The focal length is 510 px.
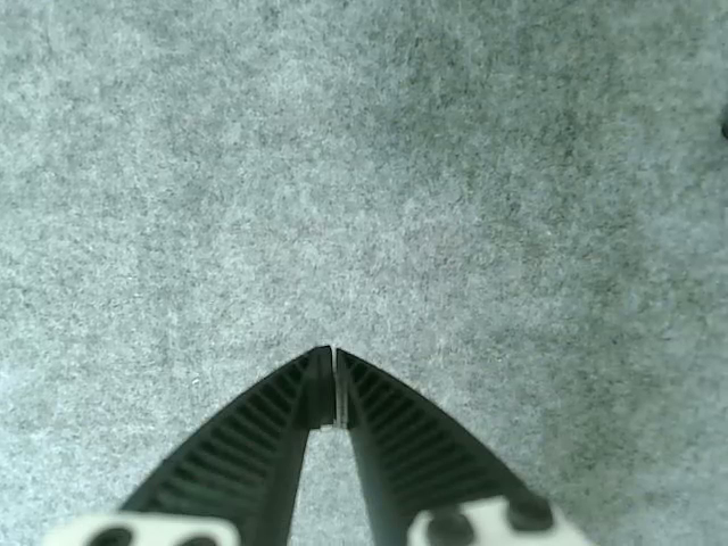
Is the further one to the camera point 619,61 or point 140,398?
point 140,398

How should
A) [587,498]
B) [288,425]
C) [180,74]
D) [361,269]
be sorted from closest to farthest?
[288,425], [180,74], [361,269], [587,498]

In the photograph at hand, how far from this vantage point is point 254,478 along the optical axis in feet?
0.28

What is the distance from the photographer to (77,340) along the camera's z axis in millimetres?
201

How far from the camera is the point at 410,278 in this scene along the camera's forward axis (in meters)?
0.20

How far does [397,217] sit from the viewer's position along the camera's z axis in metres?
0.19

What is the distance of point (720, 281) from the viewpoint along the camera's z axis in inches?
7.77

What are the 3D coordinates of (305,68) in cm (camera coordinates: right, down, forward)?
(-1.9, -6.8, 16.9)

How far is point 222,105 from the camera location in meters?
0.17

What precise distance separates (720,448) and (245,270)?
21.9cm

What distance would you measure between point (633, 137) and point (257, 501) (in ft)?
0.55

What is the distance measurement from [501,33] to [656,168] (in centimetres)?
7.3

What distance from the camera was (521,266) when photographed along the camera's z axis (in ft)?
0.64

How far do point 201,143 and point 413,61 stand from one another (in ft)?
0.25

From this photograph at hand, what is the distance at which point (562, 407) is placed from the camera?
217 mm

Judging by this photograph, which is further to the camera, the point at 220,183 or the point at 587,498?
the point at 587,498

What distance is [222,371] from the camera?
0.21m

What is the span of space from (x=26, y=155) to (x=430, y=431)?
166 millimetres

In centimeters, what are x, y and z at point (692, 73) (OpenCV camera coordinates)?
(11.0, -6.7, 17.1)

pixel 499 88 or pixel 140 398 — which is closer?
pixel 499 88

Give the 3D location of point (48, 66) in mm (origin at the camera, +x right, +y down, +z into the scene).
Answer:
(-102, -67, 167)

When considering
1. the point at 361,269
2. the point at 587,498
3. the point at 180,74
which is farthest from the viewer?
the point at 587,498
